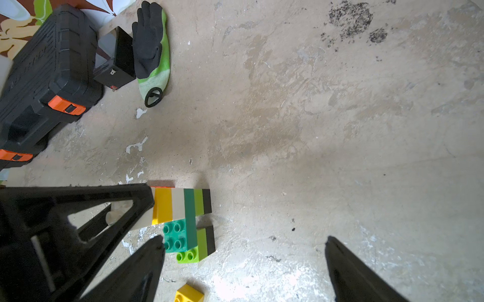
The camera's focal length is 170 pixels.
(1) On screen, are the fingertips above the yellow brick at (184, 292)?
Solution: Yes.
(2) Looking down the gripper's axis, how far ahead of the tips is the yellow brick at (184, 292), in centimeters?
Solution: 5.8 cm or so.
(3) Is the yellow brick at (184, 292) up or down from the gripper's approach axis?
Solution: The gripper should go down.
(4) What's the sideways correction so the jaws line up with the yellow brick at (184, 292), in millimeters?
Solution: Something like 75 mm left.
